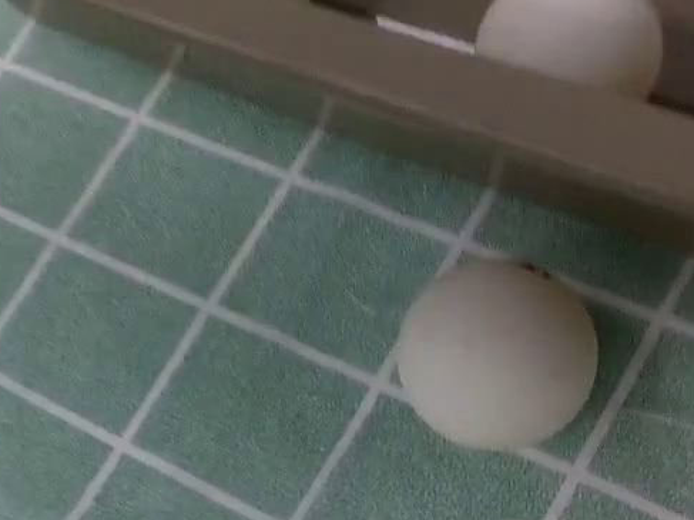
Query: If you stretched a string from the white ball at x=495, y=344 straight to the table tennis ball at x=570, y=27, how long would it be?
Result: 5.6 cm
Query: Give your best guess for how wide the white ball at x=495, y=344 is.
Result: 3.3 cm
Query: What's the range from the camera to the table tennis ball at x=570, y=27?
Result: 22.1 cm
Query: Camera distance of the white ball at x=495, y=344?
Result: 21.7 cm
